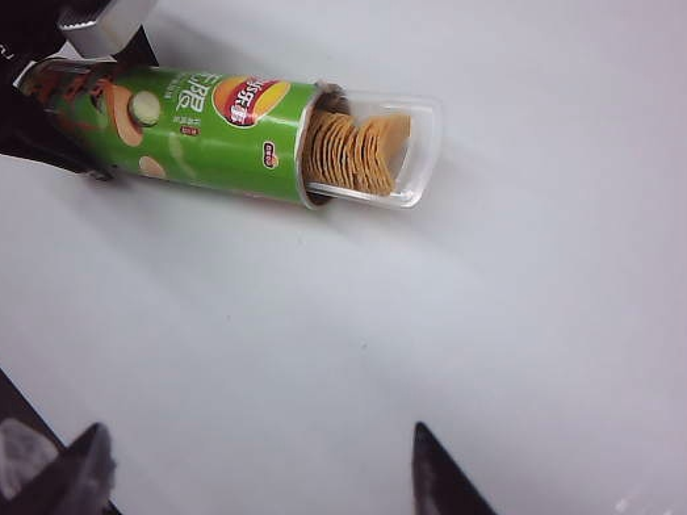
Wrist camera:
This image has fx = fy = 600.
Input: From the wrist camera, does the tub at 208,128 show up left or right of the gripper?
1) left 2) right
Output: 1)
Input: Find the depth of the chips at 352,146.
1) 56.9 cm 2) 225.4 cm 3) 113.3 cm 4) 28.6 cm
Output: 4)
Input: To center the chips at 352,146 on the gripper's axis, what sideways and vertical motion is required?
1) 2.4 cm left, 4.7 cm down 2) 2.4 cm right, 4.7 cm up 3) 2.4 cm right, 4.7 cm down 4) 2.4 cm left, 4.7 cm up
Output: 3)
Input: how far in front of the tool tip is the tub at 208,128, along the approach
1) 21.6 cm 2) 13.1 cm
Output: 1)
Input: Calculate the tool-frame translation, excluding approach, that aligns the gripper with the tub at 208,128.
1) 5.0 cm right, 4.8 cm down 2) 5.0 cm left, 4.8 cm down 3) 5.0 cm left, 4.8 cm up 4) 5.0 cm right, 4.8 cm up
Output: 2)
